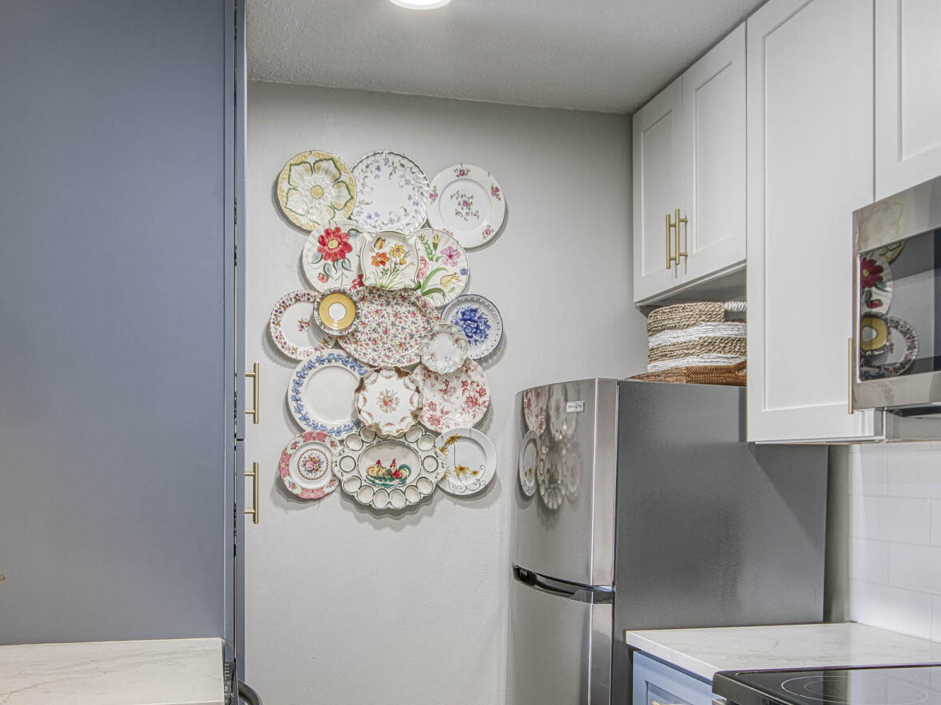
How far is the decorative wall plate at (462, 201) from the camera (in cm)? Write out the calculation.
Edge pixels: (468, 163), (468, 249)
Real size ≈ 27.0 cm
Size in pixels = 249 − 163 = 86 px
Focal length ≈ 1000 px
Depth = focal length × real size / size in pixels = 1000 × 27.0 / 86 = 314.0 cm
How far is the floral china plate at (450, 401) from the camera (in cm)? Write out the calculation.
Edge pixels: (470, 361), (470, 427)
Real size ≈ 21.0 cm
Size in pixels = 427 − 361 = 66 px
Depth = focal length × real size / size in pixels = 1000 × 21.0 / 66 = 318.2 cm
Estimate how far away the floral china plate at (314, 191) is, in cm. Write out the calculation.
Edge pixels: (311, 150), (311, 232)
Real size ≈ 24.4 cm
Size in pixels = 232 − 150 = 82 px
Depth = focal length × real size / size in pixels = 1000 × 24.4 / 82 = 297.6 cm
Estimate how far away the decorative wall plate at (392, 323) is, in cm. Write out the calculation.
Edge pixels: (341, 339), (428, 339)
Real size ≈ 26.1 cm
Size in pixels = 428 − 341 = 87 px
Depth = focal length × real size / size in pixels = 1000 × 26.1 / 87 = 300.0 cm
